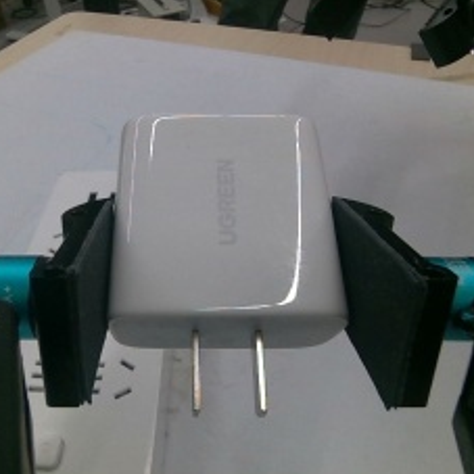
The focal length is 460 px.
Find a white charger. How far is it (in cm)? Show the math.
Pixel: (226, 272)
Edges: (113, 264), (337, 264)
Span in pixels = 337 - 113 = 224 px
Real span: about 4.6 cm
Depth = focal length * real span / span in pixels = 460 * 4.6 / 224 = 9.4 cm
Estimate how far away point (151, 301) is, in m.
0.089
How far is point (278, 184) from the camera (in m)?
0.102
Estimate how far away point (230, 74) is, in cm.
48.3
